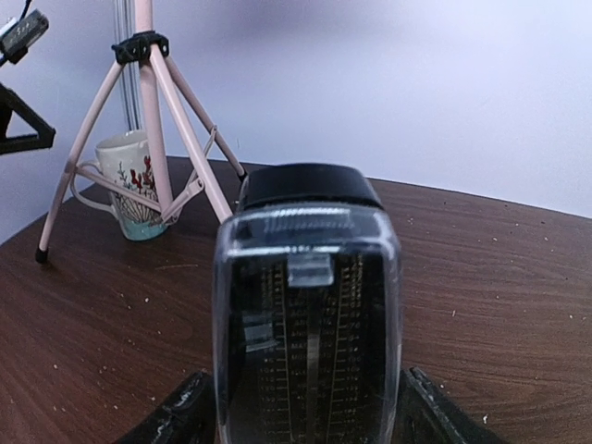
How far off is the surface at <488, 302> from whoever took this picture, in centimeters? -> 30.2 cm
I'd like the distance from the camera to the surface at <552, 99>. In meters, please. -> 0.419 m
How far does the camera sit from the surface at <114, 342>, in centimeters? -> 25.2 cm
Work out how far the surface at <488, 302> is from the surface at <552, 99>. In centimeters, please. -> 41.9 cm
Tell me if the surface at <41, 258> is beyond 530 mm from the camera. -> no
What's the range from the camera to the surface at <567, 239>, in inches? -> 16.0 in
